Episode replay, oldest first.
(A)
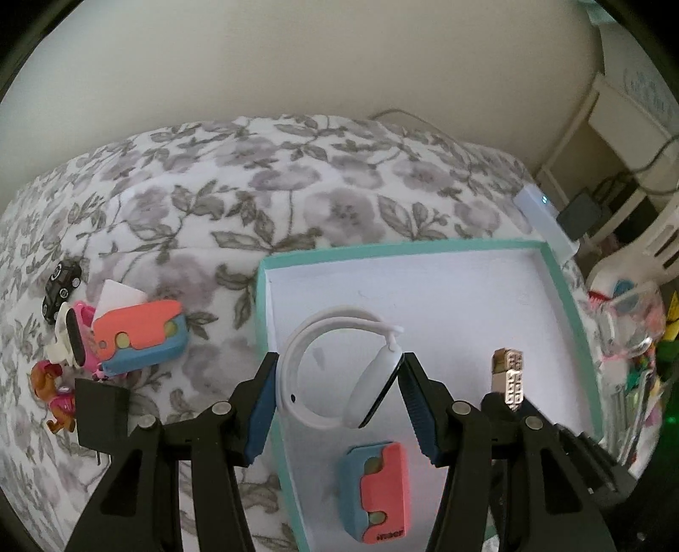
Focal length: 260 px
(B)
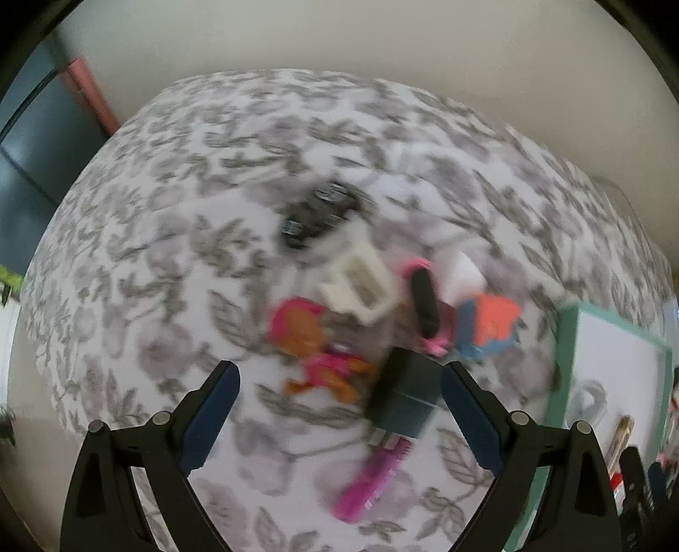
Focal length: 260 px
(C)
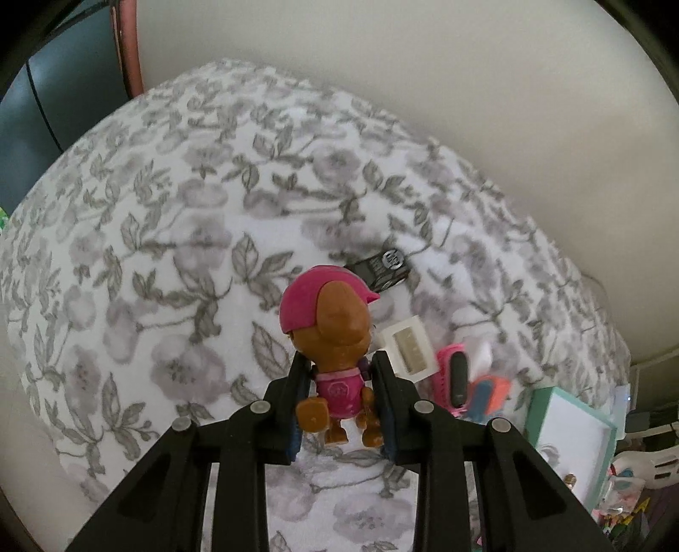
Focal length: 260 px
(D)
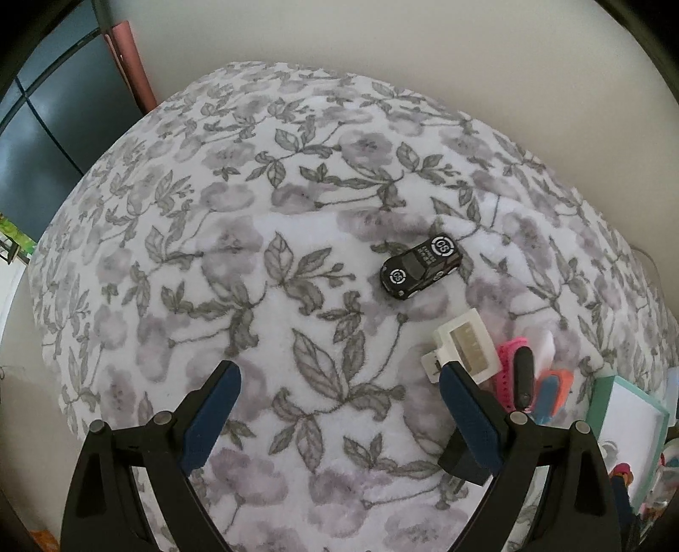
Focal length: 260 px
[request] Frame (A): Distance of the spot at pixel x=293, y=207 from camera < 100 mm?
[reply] No
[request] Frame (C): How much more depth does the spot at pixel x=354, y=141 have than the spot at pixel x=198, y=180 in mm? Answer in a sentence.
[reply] The spot at pixel x=354, y=141 is 68 mm farther back.
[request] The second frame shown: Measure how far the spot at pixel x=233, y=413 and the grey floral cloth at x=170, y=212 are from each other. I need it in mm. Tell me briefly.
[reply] Estimated: 212 mm.
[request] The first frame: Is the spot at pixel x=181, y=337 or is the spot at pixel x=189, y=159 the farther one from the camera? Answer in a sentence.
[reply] The farther one is the spot at pixel x=189, y=159.
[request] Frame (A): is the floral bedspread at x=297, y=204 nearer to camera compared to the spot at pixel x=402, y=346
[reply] No
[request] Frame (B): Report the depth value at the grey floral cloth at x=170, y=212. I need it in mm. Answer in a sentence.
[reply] It's 229 mm away.
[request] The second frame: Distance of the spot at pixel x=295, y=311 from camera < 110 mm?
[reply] No
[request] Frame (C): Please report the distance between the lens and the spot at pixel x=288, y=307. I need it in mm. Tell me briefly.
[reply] 99 mm.
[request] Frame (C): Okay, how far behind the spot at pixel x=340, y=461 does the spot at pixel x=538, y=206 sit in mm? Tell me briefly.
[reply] 166 mm, approximately.
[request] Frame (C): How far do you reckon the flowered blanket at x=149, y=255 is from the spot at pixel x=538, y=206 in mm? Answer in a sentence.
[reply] I get 575 mm.
